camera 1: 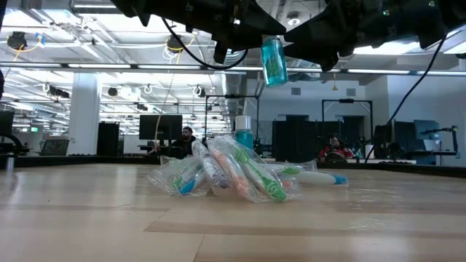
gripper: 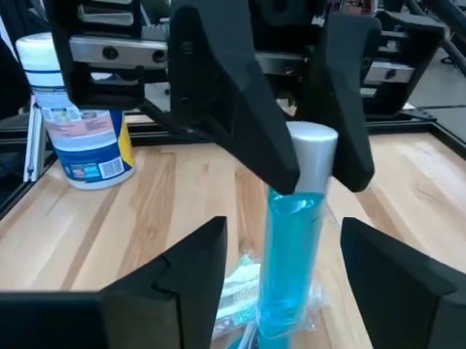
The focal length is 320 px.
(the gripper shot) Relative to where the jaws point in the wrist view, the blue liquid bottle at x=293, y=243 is 0.8 centimetres down.
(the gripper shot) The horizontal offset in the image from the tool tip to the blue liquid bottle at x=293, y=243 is 0.4 centimetres to the right.
